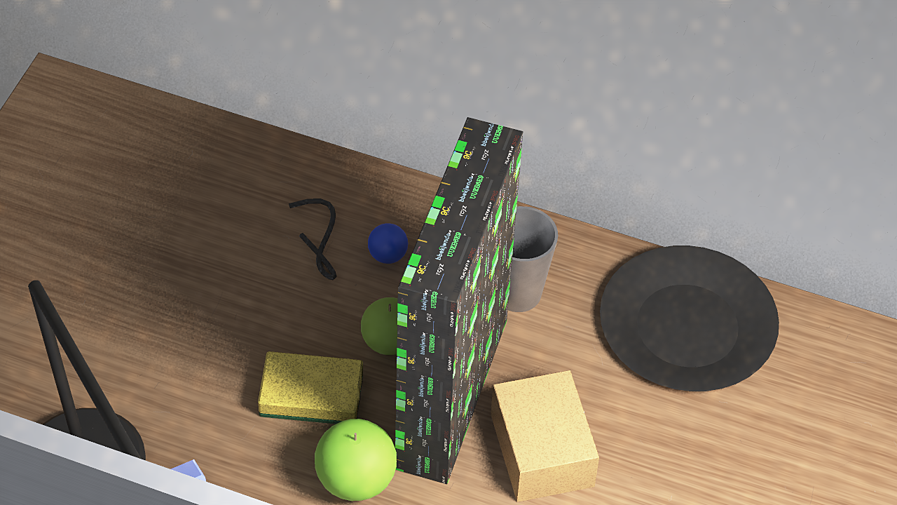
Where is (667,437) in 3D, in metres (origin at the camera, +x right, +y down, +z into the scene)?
(0.221, 0.187, 2.198)

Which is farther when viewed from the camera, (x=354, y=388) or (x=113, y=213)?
(x=113, y=213)

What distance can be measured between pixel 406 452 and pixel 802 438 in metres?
0.406

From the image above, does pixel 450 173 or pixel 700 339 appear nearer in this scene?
pixel 450 173

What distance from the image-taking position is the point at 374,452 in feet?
6.879

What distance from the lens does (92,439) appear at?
2156mm

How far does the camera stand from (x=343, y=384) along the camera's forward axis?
2194mm

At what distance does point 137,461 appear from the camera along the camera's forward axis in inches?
64.07

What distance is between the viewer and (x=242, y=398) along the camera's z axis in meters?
2.212

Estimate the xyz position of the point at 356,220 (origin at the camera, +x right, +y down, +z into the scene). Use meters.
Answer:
(-0.100, -0.034, 2.355)

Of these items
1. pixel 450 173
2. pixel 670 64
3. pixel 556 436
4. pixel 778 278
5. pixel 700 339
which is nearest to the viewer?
pixel 450 173

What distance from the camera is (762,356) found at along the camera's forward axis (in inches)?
88.17

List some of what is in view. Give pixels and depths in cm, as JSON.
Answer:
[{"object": "ball", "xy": [387, 243], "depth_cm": 228.9}, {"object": "cup", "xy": [530, 257], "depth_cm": 228.9}]

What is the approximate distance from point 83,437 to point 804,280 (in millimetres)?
1273

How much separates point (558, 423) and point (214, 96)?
1273 millimetres

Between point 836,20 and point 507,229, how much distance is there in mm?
1434

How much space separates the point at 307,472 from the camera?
2162 millimetres

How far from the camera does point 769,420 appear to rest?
2214mm
